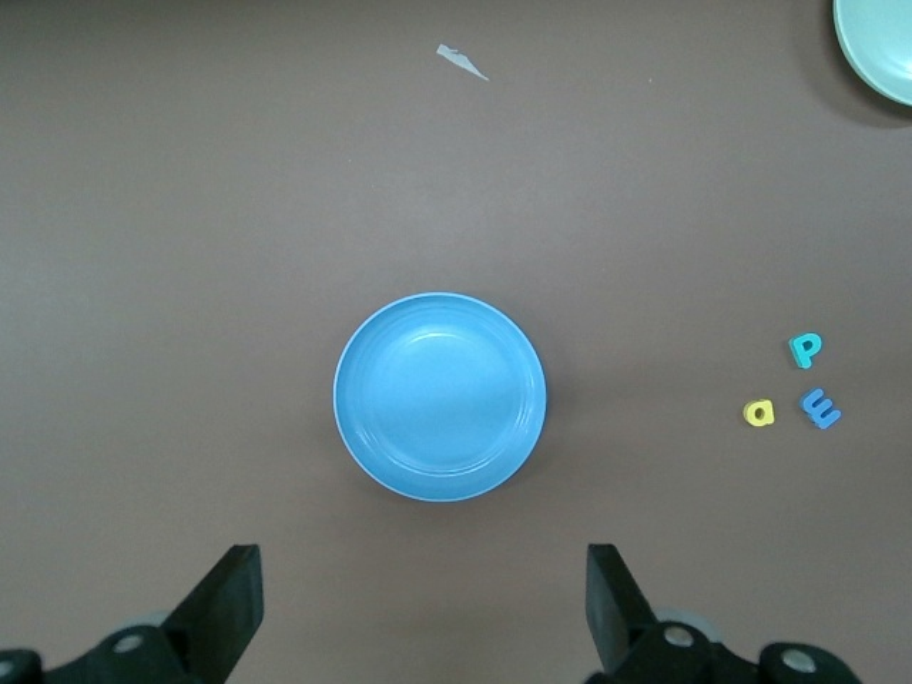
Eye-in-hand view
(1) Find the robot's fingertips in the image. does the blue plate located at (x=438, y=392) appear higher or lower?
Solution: higher
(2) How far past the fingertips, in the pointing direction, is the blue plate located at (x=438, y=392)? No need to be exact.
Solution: 14 in
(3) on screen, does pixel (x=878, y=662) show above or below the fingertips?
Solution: below
